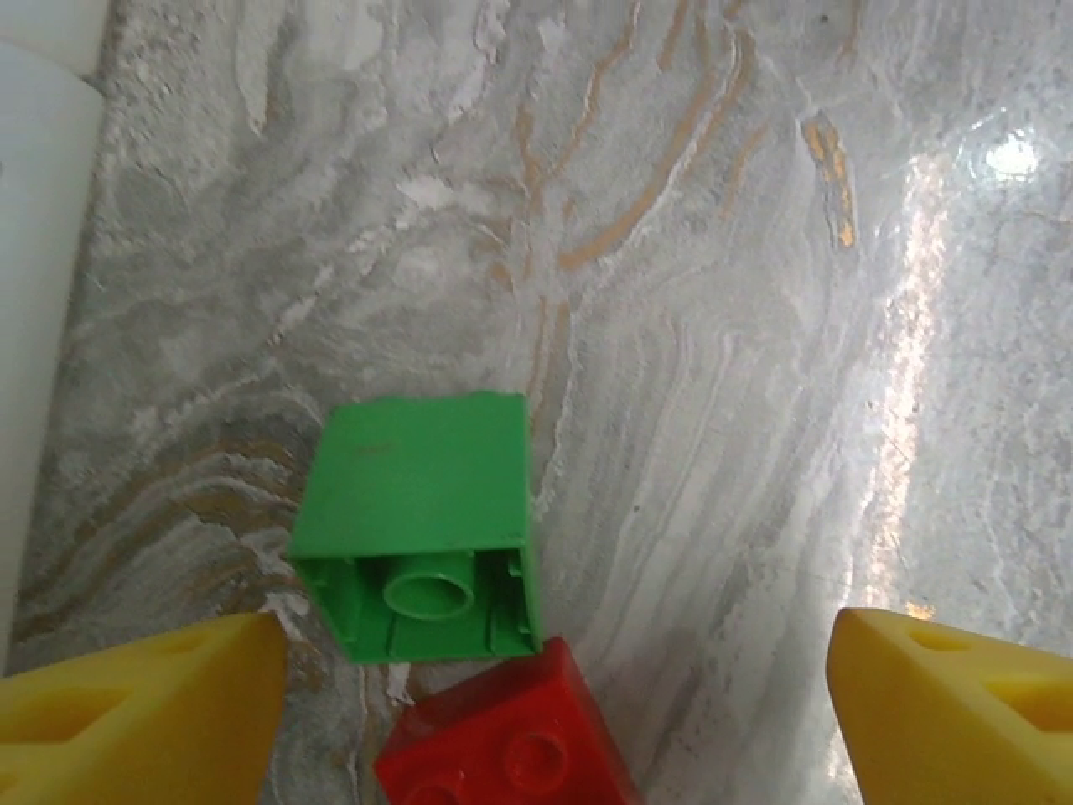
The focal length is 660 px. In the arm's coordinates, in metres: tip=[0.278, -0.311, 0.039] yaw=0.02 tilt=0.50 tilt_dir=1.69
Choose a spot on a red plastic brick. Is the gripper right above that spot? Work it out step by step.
Red plastic brick: pixel (503, 747)
Going straight down, the gripper lands at: (560, 610)
Gap right in the image ~ -0.008 m
Gap up in the image ~ -0.015 m
Image right, in the arm's axes = (cos(yaw), sin(yaw)) = (cos(0.02), sin(0.02)) = (1.000, 0.020)
Image up, in the arm's axes = (-sin(yaw), cos(yaw)) = (-0.020, 1.000)
Move = gap right * image right + gap up * image up = -0.008 * (1.000, 0.020) + (-0.015) * (-0.020, 1.000) = (-0.008, -0.015) m
New position = tip + move = (0.278, -0.311) + (-0.008, -0.015) = (0.270, -0.326) m
Distance to move = sqrt((-0.008)**2 + (-0.015)**2) = 0.017 m
Lined up (within 0.02 m)? 0.017 < 0.02, so yes
